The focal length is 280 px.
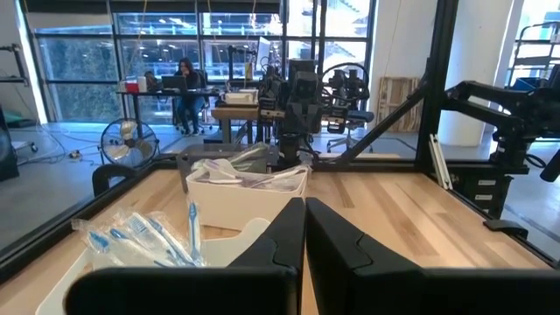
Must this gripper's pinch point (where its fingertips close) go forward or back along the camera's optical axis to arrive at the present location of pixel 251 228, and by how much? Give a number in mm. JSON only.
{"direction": "forward", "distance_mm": 240}

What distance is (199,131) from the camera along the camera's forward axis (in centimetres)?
399.6

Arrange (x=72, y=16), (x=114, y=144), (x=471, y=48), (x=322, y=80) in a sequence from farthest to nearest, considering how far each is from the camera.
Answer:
(x=72, y=16) > (x=471, y=48) > (x=114, y=144) > (x=322, y=80)

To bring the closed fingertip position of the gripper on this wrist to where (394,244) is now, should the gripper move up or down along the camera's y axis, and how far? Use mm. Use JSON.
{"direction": "down", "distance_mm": 113}

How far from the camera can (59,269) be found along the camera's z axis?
0.378m

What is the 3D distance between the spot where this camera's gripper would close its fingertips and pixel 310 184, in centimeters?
57.9

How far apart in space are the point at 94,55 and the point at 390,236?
5.243 m

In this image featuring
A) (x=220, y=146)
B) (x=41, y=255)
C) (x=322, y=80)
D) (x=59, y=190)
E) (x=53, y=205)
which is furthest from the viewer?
(x=59, y=190)

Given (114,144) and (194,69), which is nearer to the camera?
(114,144)

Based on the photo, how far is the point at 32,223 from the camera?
211.1 cm

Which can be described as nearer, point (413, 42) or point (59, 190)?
point (59, 190)

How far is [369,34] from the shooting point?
13.807ft

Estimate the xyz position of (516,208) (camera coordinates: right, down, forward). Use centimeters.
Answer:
(203.8, 42.0, 243.2)

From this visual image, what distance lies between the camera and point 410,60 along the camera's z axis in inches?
172.25

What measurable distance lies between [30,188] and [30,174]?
19.55 inches

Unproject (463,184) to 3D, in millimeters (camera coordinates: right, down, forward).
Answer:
(494, 65, 765)

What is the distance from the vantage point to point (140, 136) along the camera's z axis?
129.12 inches

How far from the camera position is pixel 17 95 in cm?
420.8

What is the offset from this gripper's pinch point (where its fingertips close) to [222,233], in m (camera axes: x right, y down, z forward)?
(-0.108, 0.102, 0.362)

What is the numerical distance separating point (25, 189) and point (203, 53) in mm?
2747

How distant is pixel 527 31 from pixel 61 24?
657.1cm

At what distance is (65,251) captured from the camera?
0.416m

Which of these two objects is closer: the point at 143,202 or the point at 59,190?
the point at 143,202

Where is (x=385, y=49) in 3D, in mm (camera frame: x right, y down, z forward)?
(1595, -1707, 4342)

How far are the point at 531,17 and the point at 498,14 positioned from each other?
51.7 centimetres

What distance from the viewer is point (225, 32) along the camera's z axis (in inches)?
163.37

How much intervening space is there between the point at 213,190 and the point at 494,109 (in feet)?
2.709
